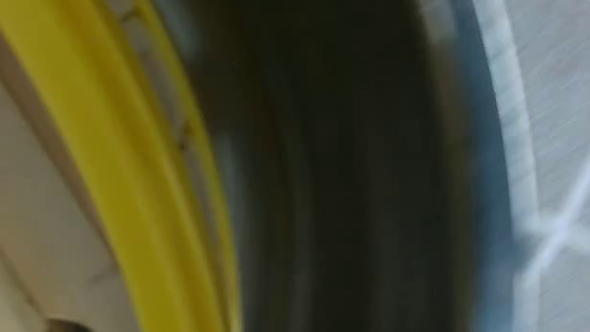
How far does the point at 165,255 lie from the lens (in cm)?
7.6

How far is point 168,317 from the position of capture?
3.06 inches

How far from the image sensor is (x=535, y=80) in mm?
195

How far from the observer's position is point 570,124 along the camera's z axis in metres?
0.198

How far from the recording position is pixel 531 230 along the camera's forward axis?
0.202 m

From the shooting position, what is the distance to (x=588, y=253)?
0.670ft

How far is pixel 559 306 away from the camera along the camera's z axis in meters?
0.206

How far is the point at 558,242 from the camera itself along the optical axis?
0.667ft

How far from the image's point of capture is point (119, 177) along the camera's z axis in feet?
0.244
